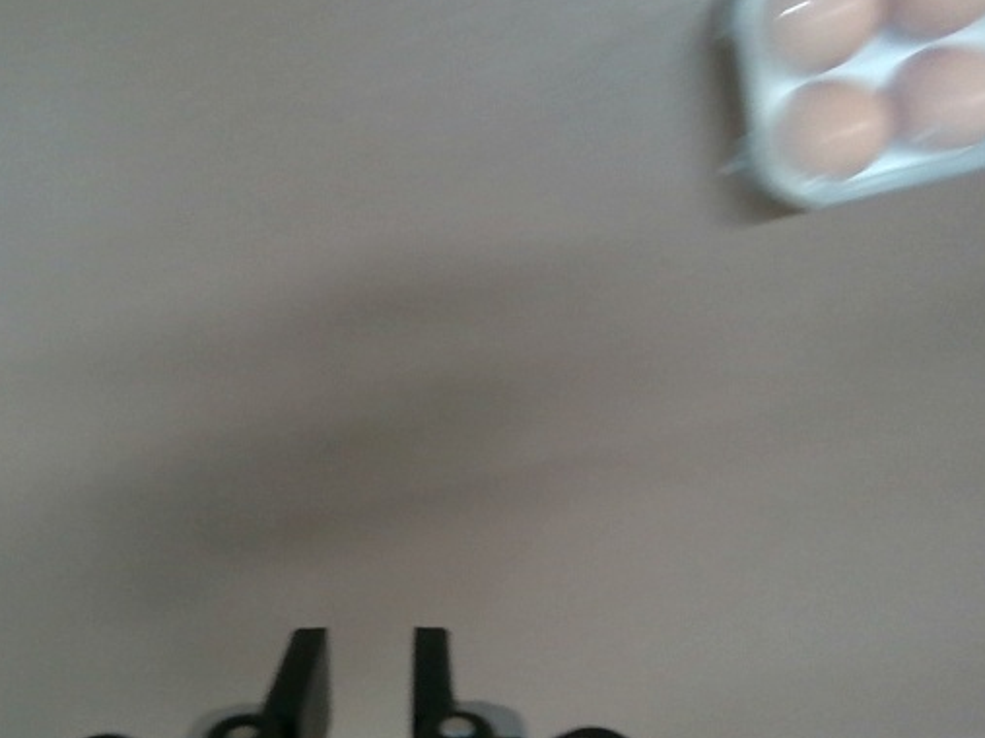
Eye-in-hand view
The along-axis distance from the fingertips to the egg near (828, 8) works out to 5.5 inches.
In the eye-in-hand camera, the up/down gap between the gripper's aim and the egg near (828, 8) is 7.7 inches up.
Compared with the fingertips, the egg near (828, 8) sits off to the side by 6.6 inches right.
